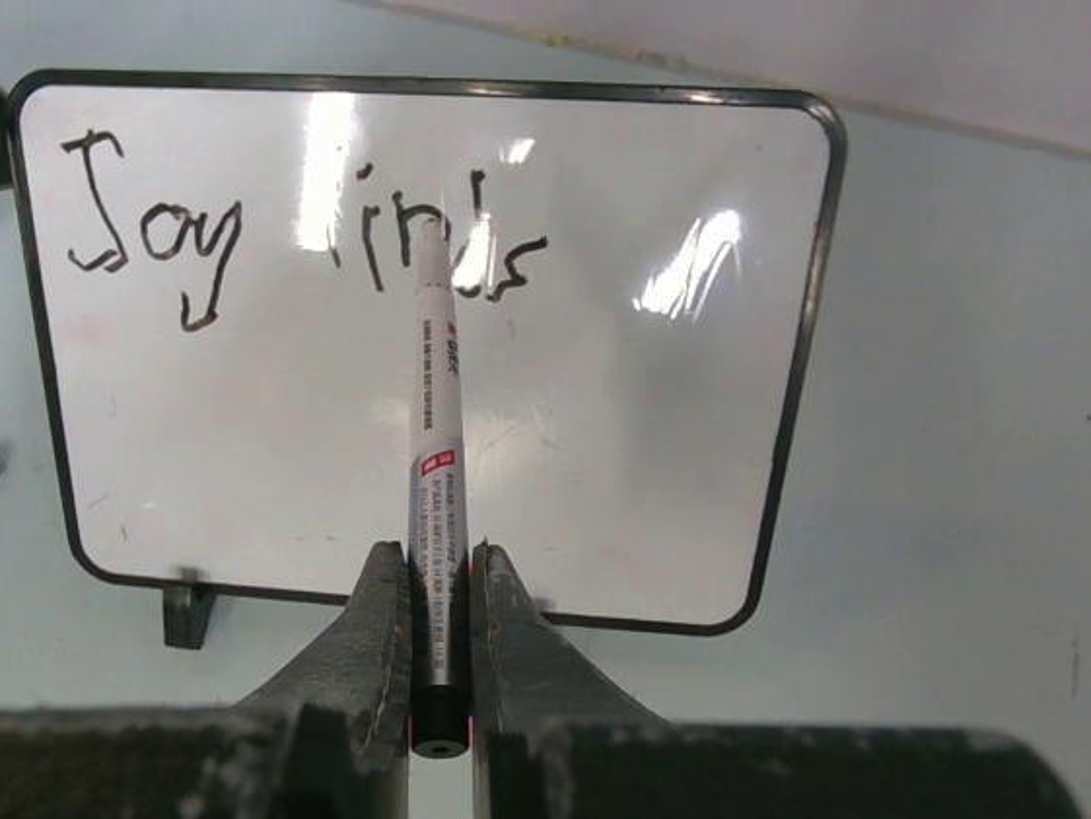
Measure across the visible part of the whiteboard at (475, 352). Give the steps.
Physical span ≈ 29.7 cm
Opposite edges: (39, 339), (803, 363)
Span in the image = √((803 − 39)² + (363 − 339)²) = 764 px
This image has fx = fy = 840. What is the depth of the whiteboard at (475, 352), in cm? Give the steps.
Distance = focal length × physical span ÷ span in the image = 840 × 29.7 ÷ 764 = 32.7 cm
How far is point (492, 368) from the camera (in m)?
0.324
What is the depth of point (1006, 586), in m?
0.369
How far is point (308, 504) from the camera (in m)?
0.350
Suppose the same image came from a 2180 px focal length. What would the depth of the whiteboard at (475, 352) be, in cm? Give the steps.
Distance = focal length × physical span ÷ span in the image = 2180 × 29.7 ÷ 764 = 84.7 cm
